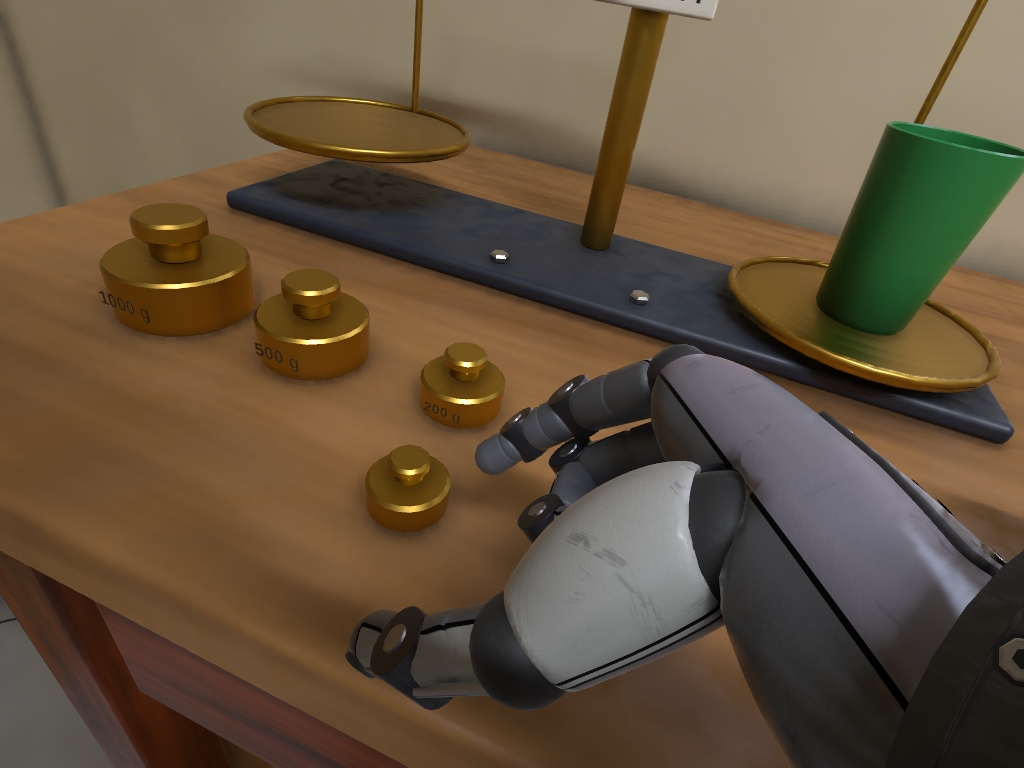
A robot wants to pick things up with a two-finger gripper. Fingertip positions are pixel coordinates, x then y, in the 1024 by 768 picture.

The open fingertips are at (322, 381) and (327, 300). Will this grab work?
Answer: Yes

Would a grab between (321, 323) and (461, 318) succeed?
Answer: No

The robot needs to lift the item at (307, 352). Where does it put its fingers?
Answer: [[231, 341], [390, 334]]

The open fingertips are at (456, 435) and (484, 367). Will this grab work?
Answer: Yes

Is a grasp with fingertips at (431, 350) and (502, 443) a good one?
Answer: Yes

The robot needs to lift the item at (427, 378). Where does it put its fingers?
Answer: [[398, 389], [525, 403]]

